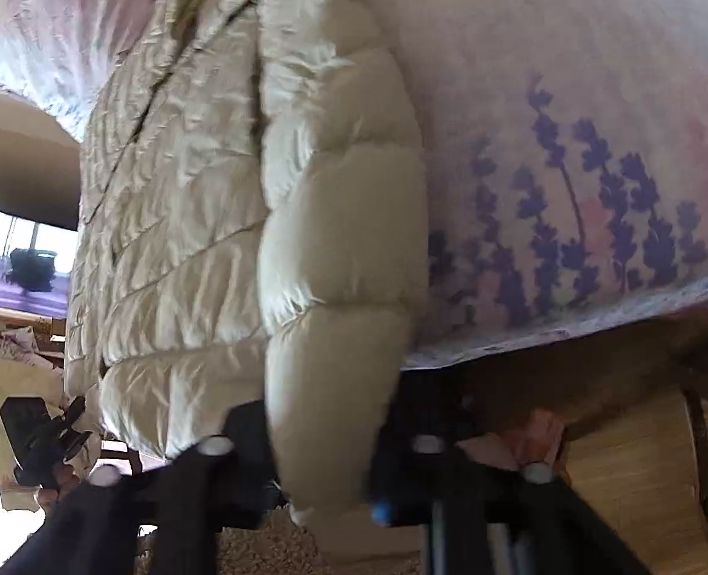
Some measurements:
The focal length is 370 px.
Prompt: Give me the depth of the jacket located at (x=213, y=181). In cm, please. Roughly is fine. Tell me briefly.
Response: The depth of the jacket located at (x=213, y=181) is 17 centimeters.

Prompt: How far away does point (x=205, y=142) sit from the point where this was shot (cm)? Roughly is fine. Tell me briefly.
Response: In camera coordinates, point (x=205, y=142) has a depth of 19 centimeters.

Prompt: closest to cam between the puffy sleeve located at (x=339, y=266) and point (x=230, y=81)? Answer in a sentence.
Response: From the camera's viewpoint, the closer of the puffy sleeve located at (x=339, y=266) and point (x=230, y=81) is the puffy sleeve located at (x=339, y=266).

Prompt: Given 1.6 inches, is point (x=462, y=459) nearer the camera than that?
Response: No.

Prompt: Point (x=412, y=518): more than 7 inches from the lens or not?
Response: No.

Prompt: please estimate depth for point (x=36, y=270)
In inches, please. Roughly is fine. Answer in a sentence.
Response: From where the picture was taken, point (x=36, y=270) is about 99 inches away.

